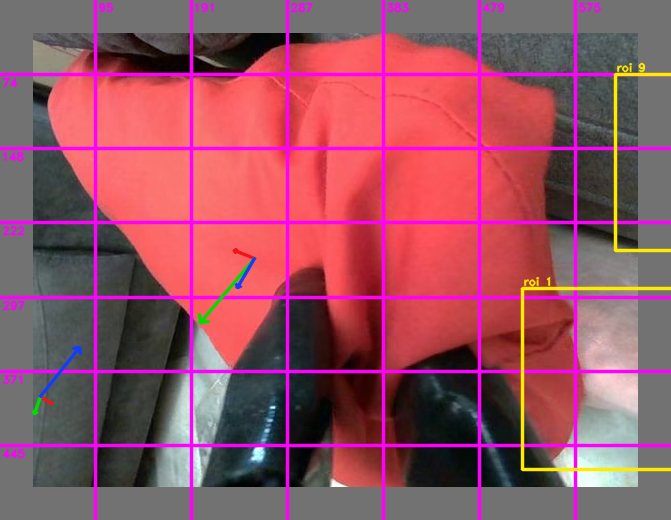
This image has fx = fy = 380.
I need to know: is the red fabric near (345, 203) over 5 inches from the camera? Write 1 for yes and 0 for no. 0
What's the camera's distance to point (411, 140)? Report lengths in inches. 2.6
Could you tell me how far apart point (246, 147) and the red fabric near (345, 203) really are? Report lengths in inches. 2.1
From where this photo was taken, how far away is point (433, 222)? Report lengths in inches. 2.5
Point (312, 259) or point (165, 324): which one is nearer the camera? point (312, 259)
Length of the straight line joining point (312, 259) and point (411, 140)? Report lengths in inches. 1.6
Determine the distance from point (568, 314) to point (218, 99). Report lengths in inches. 4.7
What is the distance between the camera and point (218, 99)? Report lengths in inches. 5.1
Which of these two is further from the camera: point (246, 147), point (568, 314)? point (246, 147)
